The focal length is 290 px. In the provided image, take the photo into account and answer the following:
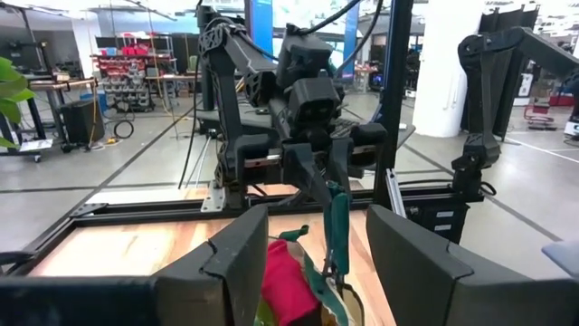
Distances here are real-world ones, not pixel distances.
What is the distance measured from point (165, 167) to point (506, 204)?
3.240 metres

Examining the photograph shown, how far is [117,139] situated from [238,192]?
406.8 centimetres

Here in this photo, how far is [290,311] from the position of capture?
14.33 inches

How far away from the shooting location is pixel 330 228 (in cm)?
32.6

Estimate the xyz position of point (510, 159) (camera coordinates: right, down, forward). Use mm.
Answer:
(2621, -71, 3472)

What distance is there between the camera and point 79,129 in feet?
11.878

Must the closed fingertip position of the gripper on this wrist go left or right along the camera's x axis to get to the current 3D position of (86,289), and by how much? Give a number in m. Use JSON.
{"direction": "left", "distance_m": 0.035}

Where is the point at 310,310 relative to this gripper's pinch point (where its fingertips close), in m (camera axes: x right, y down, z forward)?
(0.013, 0.161, 0.254)

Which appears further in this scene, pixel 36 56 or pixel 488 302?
pixel 36 56

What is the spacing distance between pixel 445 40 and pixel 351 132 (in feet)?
12.537

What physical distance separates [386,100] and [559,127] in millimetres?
5414

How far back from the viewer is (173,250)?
0.593 metres

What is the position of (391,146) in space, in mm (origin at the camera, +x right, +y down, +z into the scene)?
(228, -45, 674)

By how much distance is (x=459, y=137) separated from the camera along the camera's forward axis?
391.2 centimetres

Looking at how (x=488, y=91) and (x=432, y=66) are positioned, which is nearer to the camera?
(x=488, y=91)

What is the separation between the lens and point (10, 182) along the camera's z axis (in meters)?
2.696

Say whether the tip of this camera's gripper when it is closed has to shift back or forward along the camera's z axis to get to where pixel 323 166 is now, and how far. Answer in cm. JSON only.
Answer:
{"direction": "forward", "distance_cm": 27.4}

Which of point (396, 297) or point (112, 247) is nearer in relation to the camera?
point (396, 297)

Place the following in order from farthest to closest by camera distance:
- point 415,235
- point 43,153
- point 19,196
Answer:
point 43,153 → point 19,196 → point 415,235

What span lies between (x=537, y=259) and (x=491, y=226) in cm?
37.7

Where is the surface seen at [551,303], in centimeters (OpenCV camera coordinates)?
(3.5, 1.9, 3.9)

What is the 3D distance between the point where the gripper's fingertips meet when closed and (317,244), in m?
0.527

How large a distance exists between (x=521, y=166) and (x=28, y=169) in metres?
5.351

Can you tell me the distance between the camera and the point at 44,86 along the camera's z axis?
3.399 meters

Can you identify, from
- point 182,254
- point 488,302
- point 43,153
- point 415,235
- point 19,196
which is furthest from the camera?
point 43,153

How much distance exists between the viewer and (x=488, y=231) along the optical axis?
2.121 metres

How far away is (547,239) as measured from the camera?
79.55 inches
